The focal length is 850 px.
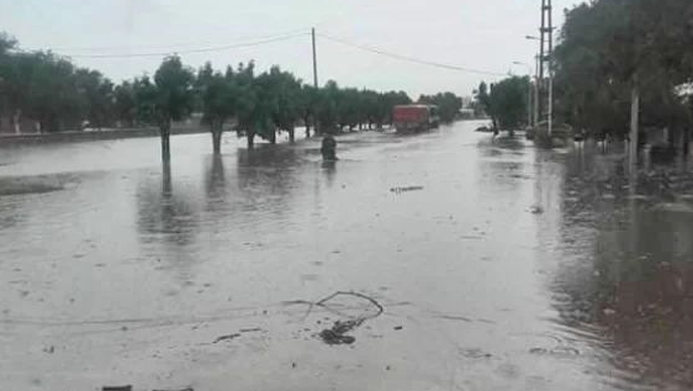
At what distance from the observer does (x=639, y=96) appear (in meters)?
32.7

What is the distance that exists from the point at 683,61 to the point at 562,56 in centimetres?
2585

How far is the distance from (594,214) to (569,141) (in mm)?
48356

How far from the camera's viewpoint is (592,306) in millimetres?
9096

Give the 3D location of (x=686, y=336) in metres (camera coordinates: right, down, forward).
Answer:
(3.13, 1.30, 7.74)

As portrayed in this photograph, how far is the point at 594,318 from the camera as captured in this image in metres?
8.53

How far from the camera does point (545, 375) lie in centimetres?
672

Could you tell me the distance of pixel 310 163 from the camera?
38295mm

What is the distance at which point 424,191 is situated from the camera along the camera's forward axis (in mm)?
23368

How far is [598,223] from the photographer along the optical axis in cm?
1618

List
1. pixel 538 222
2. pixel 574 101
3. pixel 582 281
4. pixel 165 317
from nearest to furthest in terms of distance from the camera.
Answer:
pixel 165 317, pixel 582 281, pixel 538 222, pixel 574 101

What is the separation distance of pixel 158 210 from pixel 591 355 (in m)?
13.8

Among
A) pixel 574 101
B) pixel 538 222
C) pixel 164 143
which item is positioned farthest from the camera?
pixel 574 101

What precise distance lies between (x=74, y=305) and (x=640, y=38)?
1978 cm

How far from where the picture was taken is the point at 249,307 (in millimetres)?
9306

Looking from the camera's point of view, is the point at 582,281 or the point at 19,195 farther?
the point at 19,195

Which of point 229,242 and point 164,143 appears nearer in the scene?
point 229,242

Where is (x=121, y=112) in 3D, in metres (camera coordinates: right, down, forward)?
(-12.57, -4.62, 48.31)

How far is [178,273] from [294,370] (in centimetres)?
483

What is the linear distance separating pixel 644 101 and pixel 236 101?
22.6 meters

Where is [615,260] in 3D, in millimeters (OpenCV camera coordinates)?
(3821, 927, 11956)

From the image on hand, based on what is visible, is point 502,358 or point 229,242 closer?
point 502,358

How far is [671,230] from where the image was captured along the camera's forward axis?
598 inches
